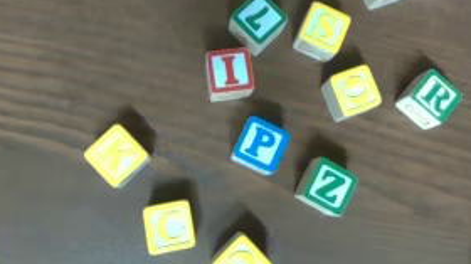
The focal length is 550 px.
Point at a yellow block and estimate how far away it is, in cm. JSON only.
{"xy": [115, 155], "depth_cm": 35.2}
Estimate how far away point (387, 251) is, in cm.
39.0
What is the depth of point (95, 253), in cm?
36.8
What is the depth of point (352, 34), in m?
0.42
